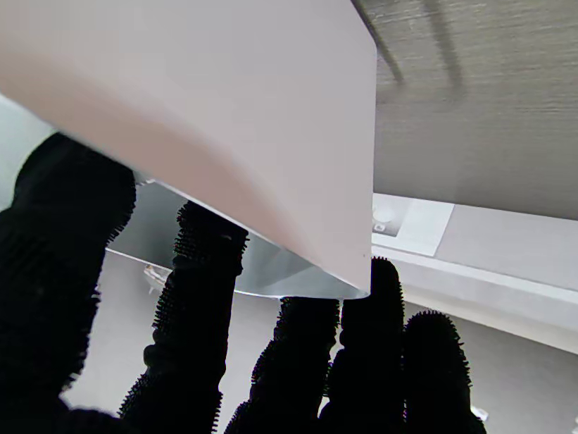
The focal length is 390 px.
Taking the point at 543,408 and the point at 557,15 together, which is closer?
the point at 557,15

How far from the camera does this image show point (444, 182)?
335 mm

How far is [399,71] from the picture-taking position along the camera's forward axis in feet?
0.660

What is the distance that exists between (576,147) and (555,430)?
207 millimetres

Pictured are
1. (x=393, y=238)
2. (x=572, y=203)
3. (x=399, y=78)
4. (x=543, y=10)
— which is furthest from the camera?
(x=393, y=238)

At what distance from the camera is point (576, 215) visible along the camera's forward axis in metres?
0.318

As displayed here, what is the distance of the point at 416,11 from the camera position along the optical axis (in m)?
0.161

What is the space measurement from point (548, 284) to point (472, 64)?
21.6 centimetres

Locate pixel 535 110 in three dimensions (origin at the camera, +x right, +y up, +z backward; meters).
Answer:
(0.118, 0.051, -0.203)

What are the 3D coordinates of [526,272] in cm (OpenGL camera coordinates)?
(18.8, -4.5, -32.8)

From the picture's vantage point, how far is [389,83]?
21.3 centimetres

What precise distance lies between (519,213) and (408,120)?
16.7cm

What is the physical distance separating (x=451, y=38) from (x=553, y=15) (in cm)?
3.4

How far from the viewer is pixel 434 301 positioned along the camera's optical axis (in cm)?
35.7

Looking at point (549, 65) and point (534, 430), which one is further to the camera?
point (534, 430)

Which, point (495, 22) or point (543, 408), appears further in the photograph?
point (543, 408)

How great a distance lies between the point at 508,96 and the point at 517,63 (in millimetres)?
27

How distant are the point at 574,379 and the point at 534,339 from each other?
1.37 inches

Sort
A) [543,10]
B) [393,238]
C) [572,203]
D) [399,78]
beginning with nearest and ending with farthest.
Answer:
[543,10] → [399,78] → [572,203] → [393,238]

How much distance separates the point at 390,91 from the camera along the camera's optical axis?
0.727ft

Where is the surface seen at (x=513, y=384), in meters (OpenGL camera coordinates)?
(0.172, -0.130, -0.313)

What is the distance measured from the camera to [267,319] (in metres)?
0.423

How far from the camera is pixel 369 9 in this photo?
0.166m
